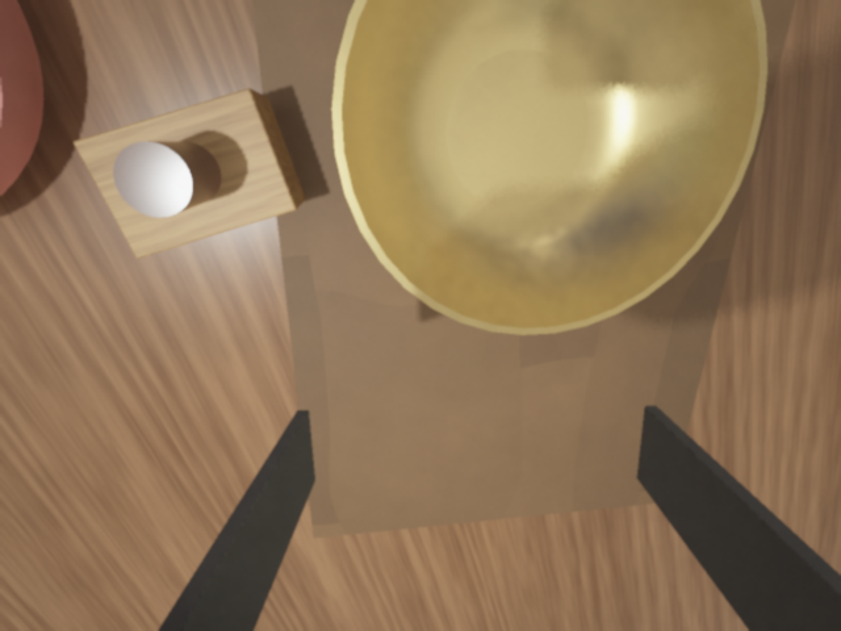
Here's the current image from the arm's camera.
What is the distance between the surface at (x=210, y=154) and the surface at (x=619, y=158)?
17.0 centimeters
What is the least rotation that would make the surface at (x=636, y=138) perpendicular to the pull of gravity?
40 deg
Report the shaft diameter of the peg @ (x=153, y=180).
2.1 centimeters
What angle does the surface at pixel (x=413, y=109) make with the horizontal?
36 deg
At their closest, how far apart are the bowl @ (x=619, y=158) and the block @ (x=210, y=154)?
2.4 centimeters
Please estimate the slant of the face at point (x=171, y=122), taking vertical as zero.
90 deg
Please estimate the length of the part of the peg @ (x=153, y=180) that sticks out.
3.1 centimeters
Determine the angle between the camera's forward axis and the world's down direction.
22 deg
